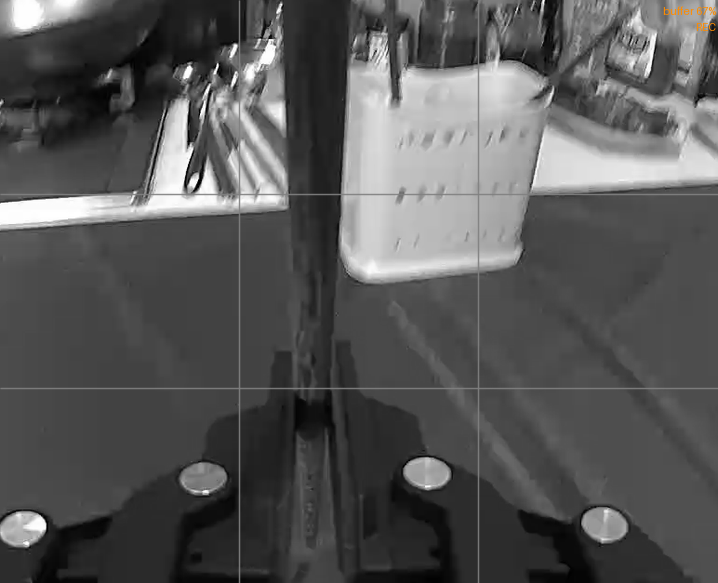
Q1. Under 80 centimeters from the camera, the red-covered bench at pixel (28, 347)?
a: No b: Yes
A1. b

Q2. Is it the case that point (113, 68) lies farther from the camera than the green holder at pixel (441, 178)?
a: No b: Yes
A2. b

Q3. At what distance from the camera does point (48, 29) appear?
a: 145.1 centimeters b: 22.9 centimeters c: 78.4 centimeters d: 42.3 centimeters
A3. d

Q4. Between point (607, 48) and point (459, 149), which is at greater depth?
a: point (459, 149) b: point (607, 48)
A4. b

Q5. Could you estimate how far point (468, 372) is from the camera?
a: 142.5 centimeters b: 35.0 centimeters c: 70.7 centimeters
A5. b

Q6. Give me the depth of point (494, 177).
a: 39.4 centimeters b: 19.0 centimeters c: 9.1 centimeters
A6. a

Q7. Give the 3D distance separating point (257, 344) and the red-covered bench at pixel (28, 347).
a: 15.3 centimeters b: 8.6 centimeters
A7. a

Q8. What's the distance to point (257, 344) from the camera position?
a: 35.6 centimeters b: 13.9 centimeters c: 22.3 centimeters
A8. a

